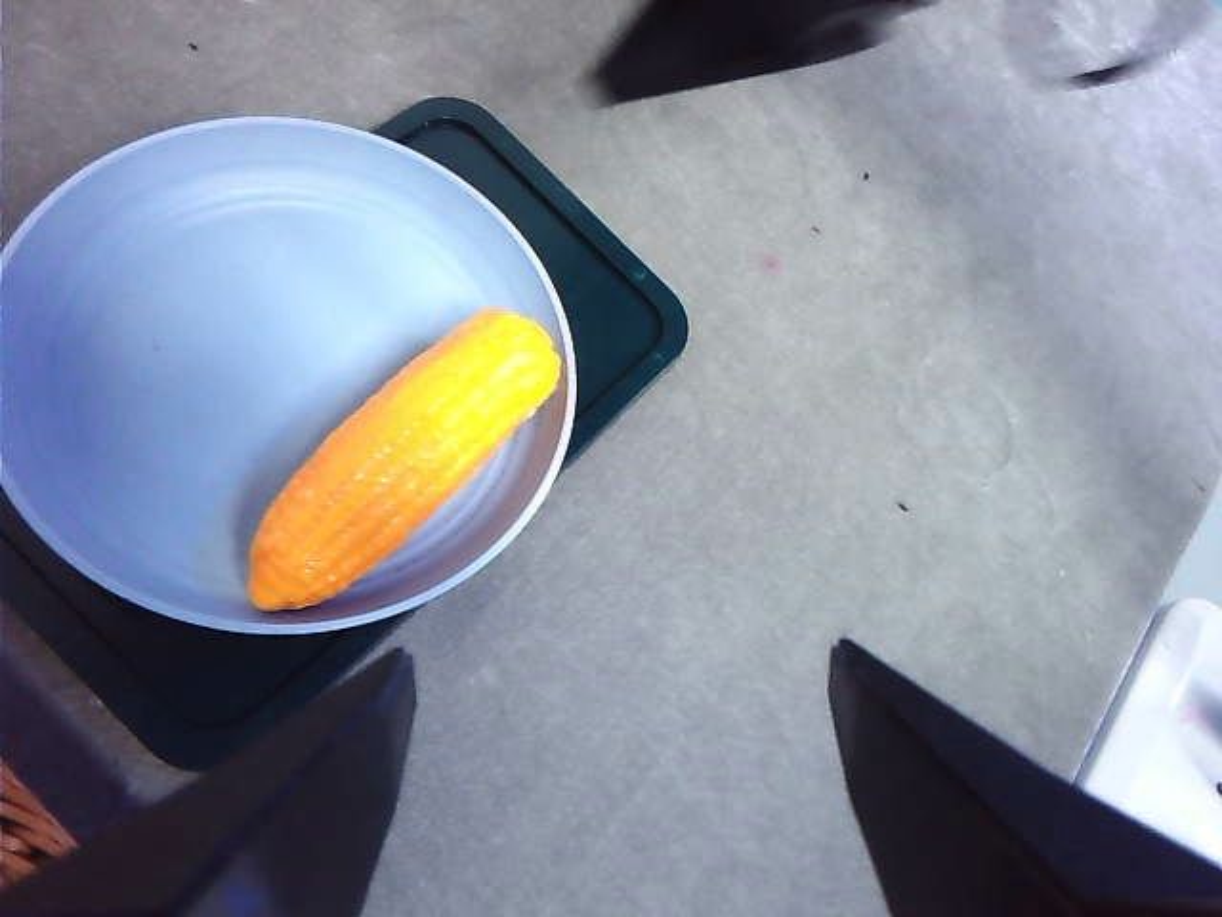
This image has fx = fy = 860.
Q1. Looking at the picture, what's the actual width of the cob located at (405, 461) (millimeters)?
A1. 45 mm.

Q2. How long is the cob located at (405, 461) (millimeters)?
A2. 136 mm.

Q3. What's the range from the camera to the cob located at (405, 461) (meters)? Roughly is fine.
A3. 0.29 m.

